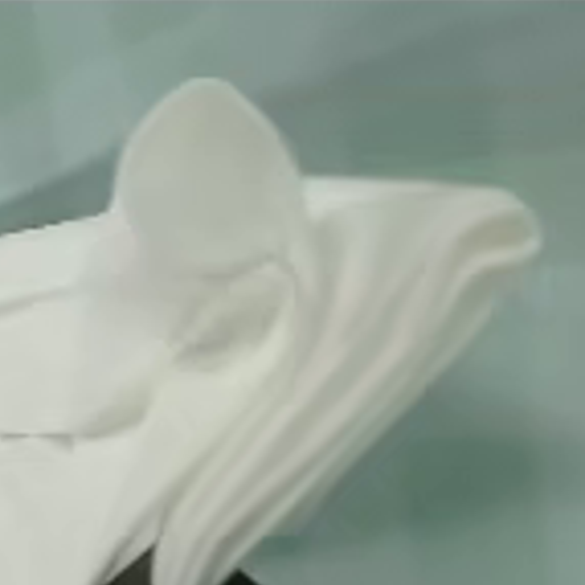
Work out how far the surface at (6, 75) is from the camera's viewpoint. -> 13 inches
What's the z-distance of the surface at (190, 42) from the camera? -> 10 inches
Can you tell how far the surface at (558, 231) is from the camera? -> 8 inches
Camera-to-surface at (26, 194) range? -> 13 inches
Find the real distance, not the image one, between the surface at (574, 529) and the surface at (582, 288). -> 2 inches
